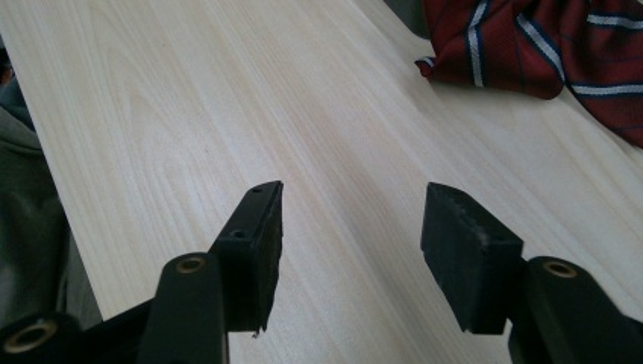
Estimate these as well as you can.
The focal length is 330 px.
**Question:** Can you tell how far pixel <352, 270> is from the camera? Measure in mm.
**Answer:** Close to 164 mm.

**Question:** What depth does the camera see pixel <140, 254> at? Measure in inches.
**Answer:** Its depth is about 7.3 in.

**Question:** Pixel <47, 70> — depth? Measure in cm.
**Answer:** I'd say 22.5 cm.

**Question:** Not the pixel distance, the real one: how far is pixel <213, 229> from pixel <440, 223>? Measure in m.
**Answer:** Somewhere around 0.130 m.

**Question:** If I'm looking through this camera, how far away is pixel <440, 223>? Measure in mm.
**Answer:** 91 mm.

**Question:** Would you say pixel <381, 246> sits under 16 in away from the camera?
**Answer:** Yes.

